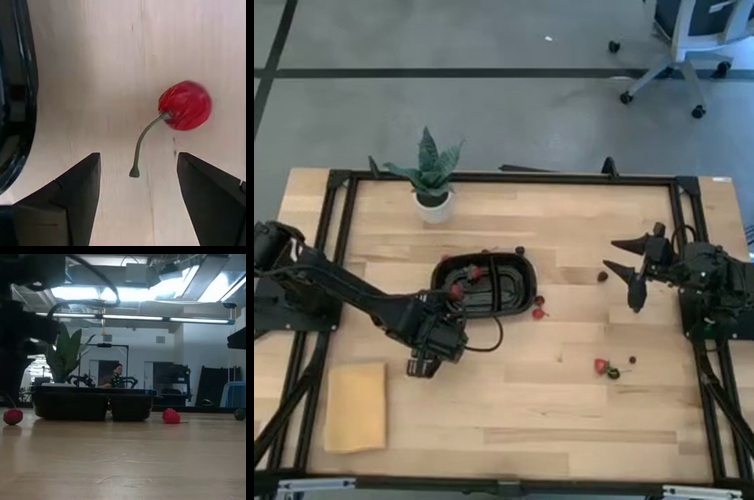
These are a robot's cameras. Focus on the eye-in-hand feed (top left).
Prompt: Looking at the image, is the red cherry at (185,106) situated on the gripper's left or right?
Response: right

